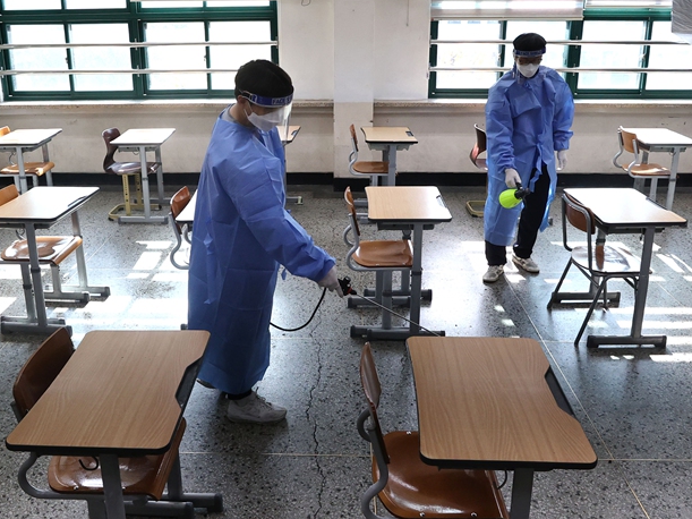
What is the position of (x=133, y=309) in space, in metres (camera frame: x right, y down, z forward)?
(-1.32, 0.31, 4.28)

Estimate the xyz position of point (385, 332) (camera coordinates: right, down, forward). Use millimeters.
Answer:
(218, 404, 3922)

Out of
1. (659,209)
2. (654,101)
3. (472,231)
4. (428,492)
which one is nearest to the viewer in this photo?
(428,492)

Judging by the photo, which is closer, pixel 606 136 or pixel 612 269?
pixel 612 269

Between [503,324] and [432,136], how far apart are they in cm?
343

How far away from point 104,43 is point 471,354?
5984mm

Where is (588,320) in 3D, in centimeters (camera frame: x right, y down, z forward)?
(135, 34, 397)

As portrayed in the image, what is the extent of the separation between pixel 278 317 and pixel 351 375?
83cm

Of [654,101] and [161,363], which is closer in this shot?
[161,363]

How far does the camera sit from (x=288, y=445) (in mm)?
2990

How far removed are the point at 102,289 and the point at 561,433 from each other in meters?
3.42

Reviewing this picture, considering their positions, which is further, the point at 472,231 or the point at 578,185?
the point at 578,185

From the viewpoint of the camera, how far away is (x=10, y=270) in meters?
4.90

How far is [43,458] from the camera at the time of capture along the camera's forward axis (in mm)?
2951

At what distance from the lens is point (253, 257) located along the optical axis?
2.80 meters

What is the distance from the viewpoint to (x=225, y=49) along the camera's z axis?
7.01 meters

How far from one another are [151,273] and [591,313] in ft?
9.51

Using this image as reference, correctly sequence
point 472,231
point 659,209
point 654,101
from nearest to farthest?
point 659,209 < point 472,231 < point 654,101

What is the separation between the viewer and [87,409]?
6.17 feet

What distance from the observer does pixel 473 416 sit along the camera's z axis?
186 cm

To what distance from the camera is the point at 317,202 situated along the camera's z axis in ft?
22.0

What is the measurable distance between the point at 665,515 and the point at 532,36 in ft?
8.95

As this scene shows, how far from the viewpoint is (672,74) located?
7.15 meters
